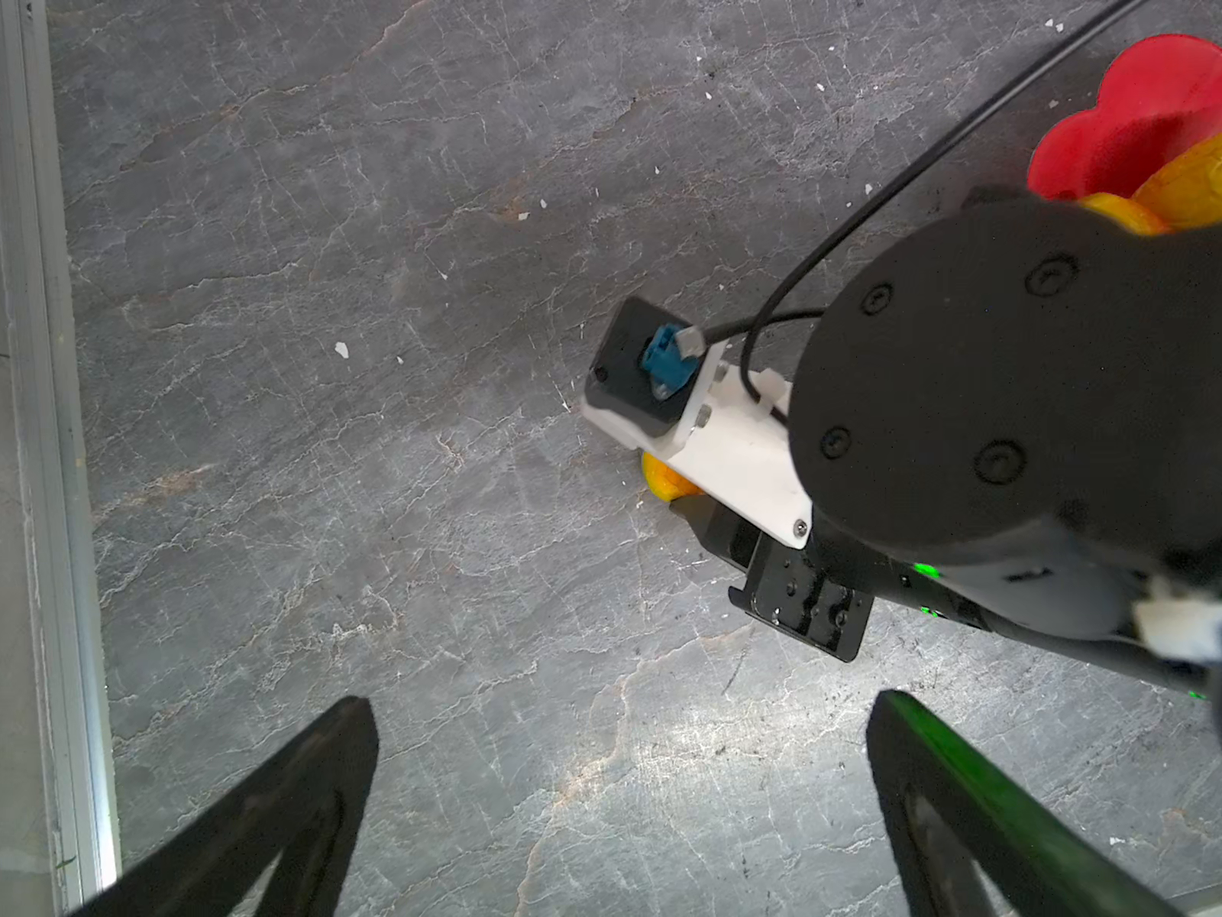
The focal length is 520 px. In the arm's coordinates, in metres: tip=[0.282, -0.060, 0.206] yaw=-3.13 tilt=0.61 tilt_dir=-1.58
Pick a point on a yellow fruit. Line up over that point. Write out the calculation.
Yellow fruit: pixel (1203, 179)
Going straight down, the gripper lands at: (613, 588)
Gap right in the picture ≈ 0.309 m
Gap up in the picture ≈ 0.197 m
Picture right, in the arm's axes = (cos(yaw), sin(yaw)) = (cos(-3.13), sin(-3.13)) = (-1.000, -0.012)
Picture up, in the arm's axes = (-sin(yaw), cos(yaw)) = (0.012, -1.000)
Move = gap right × picture right + gap up × picture up = 0.309 × (-1.000, -0.012) + 0.197 × (0.012, -1.000) = (-0.307, -0.201) m
New position = tip + move = (0.282, -0.060) + (-0.307, -0.201) = (-0.025, -0.261) m
Distance to move = √((-0.307)² + (-0.201)²) = 0.367 m
Lined up before moving (within 0.02 m)? 0.367 ≥ 0.02, so no
